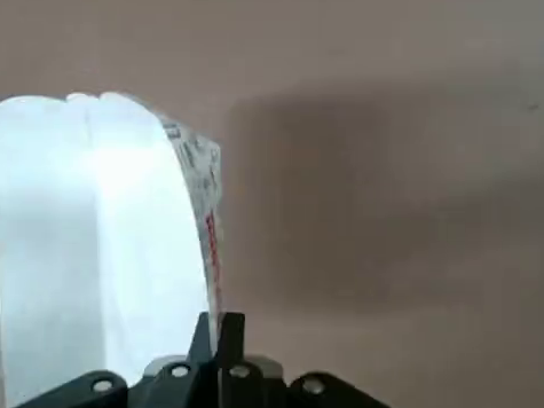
What's the z-distance of the box at pixel column 97, row 243 from the camera? Around 19.2cm.
Could you work out the distance between the box at pixel column 97, row 243 and the point at column 44, row 41? It comes to 22.6cm.
Find out if the point at column 510, row 345 is farther than 15cm from the camera Yes
Which is nearest the camera out of the point at column 189, row 273 and the point at column 139, row 6? The point at column 189, row 273 is closest.
Q: distance between the point at column 45, row 235 and the point at column 139, row 6? My estimate is 20.3cm.
